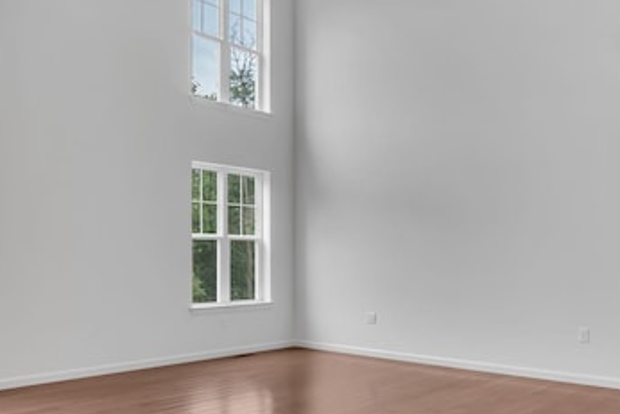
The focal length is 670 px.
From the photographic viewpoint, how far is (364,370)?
259 inches

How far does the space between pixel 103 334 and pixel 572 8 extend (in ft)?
17.3

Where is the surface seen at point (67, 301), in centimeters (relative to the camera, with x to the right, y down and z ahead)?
(-219, 86, 604)

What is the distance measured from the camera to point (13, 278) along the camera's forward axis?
5.68 metres

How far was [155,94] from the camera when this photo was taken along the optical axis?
6.90 meters

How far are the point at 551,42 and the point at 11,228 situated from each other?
200 inches

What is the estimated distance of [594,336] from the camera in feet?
19.3

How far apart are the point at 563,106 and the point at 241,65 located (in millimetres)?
3690

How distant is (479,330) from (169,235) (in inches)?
129

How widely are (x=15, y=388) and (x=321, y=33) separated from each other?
204 inches

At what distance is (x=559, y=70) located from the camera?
6249mm

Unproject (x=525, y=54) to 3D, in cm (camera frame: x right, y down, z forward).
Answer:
(205, -143, 648)

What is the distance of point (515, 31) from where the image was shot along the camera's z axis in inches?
258

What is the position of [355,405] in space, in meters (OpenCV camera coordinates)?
(0.35, 1.52, 5.02)

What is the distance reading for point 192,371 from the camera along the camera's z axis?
6.48 metres

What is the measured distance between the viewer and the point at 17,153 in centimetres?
578

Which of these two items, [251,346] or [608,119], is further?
[251,346]

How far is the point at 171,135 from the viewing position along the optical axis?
7.02 m

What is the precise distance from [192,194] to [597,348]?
14.1 ft

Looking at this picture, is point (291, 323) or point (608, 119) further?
point (291, 323)

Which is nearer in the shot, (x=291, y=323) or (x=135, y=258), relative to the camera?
(x=135, y=258)
